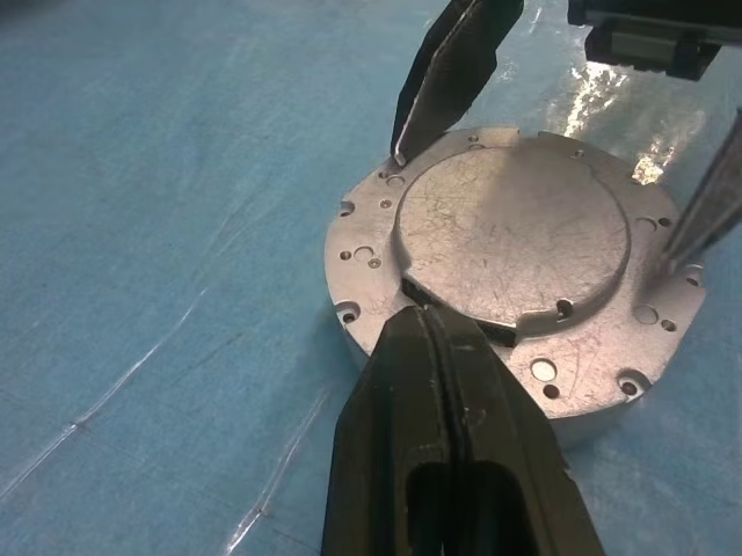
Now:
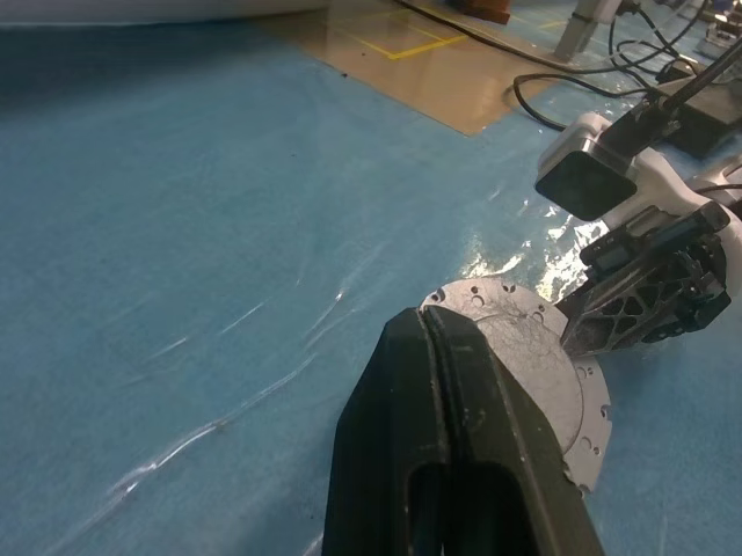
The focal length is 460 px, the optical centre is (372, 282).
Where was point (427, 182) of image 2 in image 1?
[339, 33]
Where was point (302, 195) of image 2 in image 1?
[177, 102]
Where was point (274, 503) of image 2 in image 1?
[161, 508]
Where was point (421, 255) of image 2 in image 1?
[339, 121]
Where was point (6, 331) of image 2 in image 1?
out of view
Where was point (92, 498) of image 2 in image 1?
out of view
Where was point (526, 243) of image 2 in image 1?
hidden
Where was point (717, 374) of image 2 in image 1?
out of view
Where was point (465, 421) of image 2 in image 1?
on the gripper
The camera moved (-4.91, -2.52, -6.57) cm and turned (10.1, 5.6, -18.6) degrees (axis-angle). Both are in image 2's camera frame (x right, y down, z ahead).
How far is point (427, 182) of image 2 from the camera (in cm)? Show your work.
In image 1: (339, 33)
Lens distortion: small
With the camera's turn undone = (339, 33) rotated by (-10.1, -5.6, 18.6) degrees = (362, 123)
Disparity in x = 362 − 427 = -65 px
Pixels from centre = 362 − 372 = -10 px
Depth = (focal length × move right − pixels from centre × move ahead) ÷ disparity = (460 × (-4.91) − (-10) × (-6.57)) ÷ (-65) = (-2258.6 − 65.7) ÷ (-65) = -2324.3 ÷ (-65) = 35.8 cm
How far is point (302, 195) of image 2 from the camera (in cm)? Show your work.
In image 1: (177, 102)
Lens distortion: small
With the camera's turn undone = (177, 102) rotated by (-10.1, -5.6, 18.6) degrees = (191, 126)
Disparity in x = 191 − 302 = -111 px
Pixels from centre = 191 − 372 = -181 px
Depth = (focal length × move right − pixels from centre × move ahead) ÷ disparity = (460 × (-4.91) − (-181) × (-6.57)) ÷ (-111) = (-2258.6 − 1189.17) ÷ (-111) = -3447.77 ÷ (-111) = 31.1 cm
